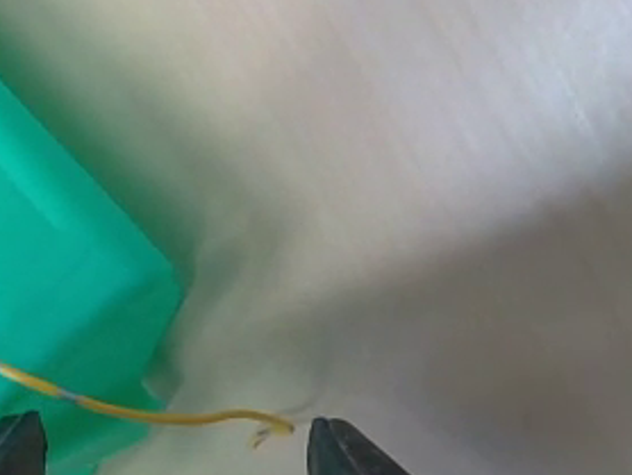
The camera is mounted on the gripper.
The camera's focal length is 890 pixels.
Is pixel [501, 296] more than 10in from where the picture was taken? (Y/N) N.
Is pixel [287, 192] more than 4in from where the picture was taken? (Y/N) Y.
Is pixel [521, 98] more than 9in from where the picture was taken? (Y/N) N.
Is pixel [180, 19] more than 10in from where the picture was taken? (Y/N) N.
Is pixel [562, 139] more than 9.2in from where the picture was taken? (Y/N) N.
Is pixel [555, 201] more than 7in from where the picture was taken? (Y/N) N.
